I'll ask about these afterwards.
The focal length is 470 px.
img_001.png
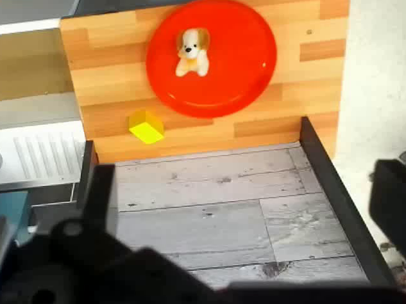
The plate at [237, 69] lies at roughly 0.66 metres from the camera.
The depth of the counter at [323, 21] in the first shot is 0.63 metres.
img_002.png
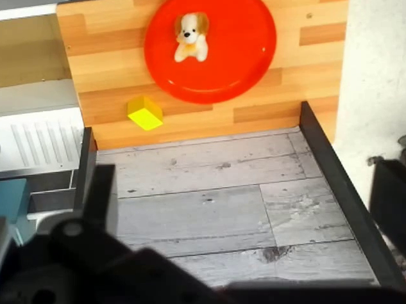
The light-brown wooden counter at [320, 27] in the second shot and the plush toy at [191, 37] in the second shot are 0.18 metres apart.
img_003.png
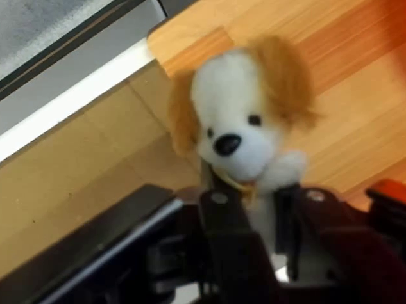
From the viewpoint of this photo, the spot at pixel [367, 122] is 0.26 metres away.
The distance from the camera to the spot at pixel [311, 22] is 0.23 metres.
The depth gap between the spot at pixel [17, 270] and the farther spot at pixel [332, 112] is 0.16 metres.
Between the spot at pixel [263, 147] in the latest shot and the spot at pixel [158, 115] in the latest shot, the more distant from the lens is the spot at pixel [158, 115] in the latest shot.
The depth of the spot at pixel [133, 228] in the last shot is 0.11 metres.
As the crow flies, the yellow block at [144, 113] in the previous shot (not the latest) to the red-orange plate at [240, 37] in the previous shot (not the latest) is 0.18 metres.
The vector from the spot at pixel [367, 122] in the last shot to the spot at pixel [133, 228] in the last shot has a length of 0.18 metres.
